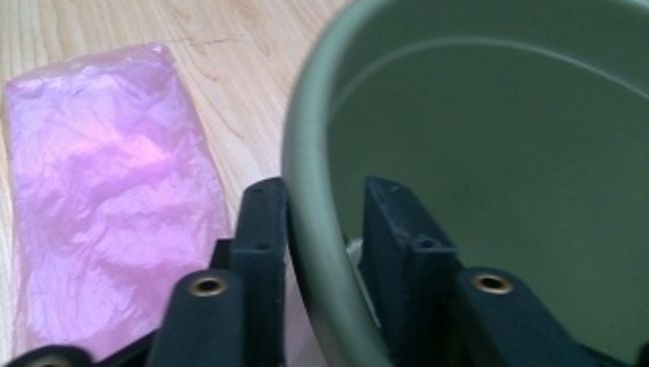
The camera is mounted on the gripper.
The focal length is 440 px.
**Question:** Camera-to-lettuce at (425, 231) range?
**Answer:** I can't tell, because I don't see any lettuce.

**Question:** Estimate the distance that separates the surface at (444, 121) and the green bucket at (508, 144).
**Answer:** 3.7 centimetres

